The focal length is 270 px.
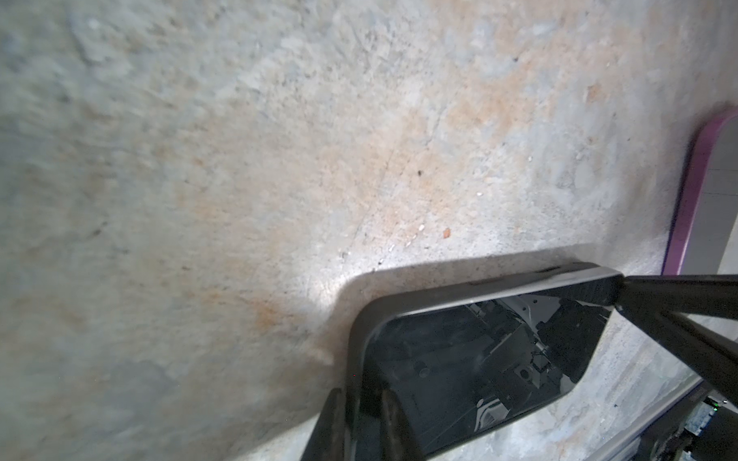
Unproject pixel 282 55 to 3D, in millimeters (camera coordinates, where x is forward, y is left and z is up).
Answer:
(67, 21, 39)

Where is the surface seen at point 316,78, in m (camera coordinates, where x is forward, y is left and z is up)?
(0.071, 0.014, 0.036)

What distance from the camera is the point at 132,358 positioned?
2.53 inches

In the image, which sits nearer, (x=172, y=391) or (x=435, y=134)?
(x=172, y=391)

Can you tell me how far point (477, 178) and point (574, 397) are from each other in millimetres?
182

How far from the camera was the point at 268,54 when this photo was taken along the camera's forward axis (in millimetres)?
65

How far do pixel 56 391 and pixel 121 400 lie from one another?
13mm

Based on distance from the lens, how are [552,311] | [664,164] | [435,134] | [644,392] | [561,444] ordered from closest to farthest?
[435,134] < [552,311] < [664,164] < [561,444] < [644,392]

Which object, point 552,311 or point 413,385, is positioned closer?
point 413,385

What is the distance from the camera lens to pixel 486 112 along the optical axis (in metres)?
0.099

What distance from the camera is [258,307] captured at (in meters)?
0.076

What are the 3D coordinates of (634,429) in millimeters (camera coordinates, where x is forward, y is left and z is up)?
(260, -252, -176)

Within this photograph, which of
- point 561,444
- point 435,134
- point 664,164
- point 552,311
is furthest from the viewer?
point 561,444

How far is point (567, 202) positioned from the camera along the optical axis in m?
0.133

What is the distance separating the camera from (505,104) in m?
0.102

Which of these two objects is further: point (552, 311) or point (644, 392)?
point (644, 392)

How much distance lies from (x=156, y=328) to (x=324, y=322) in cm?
4.5

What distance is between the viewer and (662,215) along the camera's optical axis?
0.180 m

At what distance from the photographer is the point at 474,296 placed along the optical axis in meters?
0.099

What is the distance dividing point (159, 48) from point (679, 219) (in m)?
0.275

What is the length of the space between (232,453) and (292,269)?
0.060 metres

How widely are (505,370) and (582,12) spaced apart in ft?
0.438

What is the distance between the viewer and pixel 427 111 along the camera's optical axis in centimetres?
8.8
